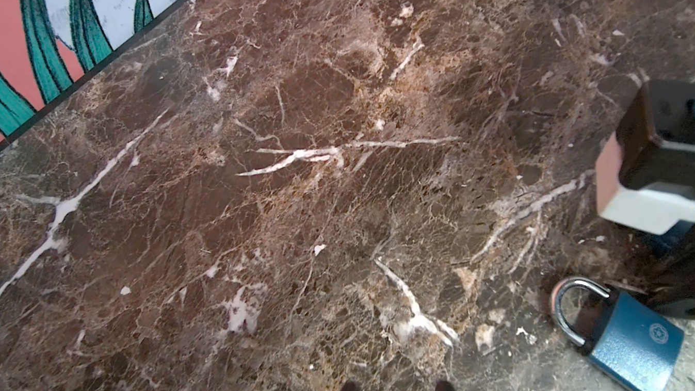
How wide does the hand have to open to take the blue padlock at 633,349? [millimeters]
44 millimeters

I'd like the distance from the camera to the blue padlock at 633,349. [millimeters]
197 millimeters, roughly.

